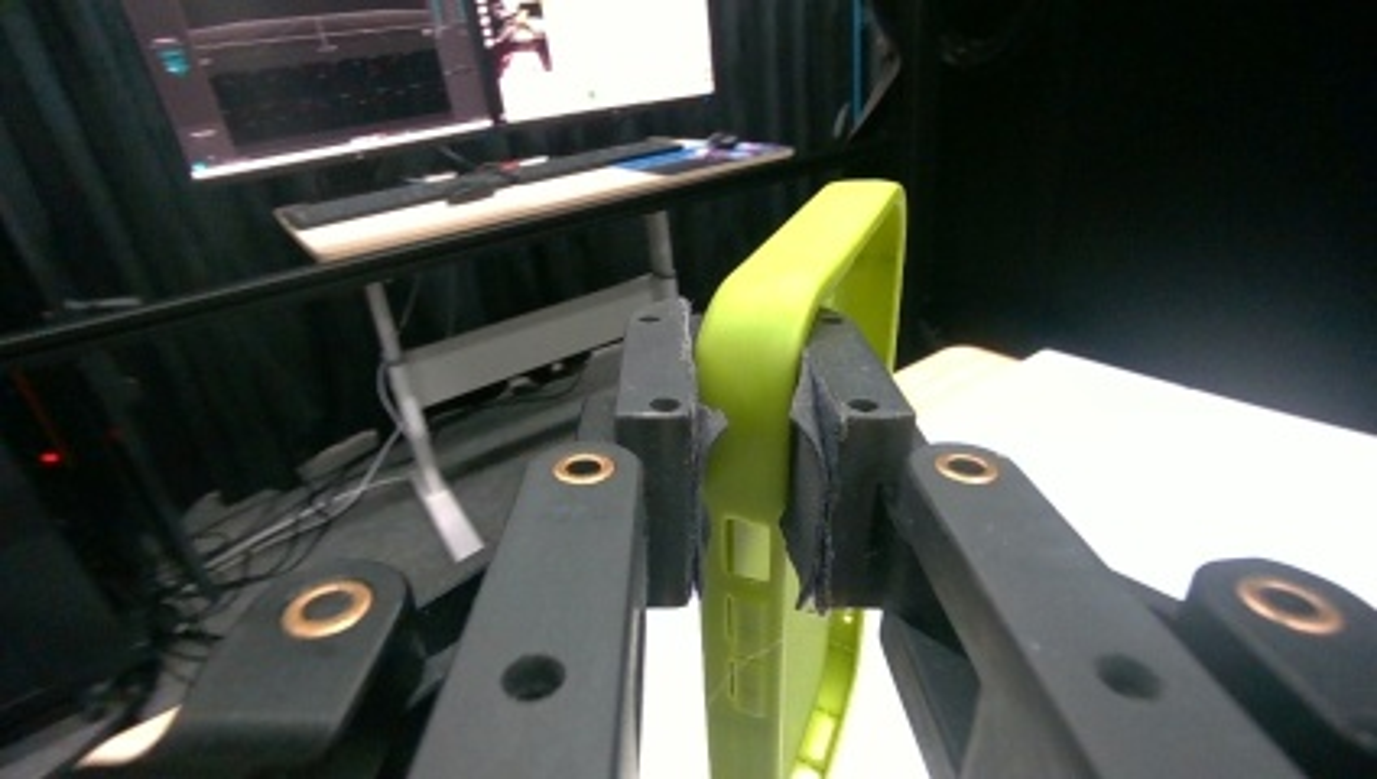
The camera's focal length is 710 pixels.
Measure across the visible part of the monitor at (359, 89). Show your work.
True size ≈ 122.5 cm
Opposite edges: (157, 89), (712, 89)
Size in the image = 712 - 157 = 555 px
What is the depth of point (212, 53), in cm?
129.4
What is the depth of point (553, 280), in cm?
217.4
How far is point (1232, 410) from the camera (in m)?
0.56
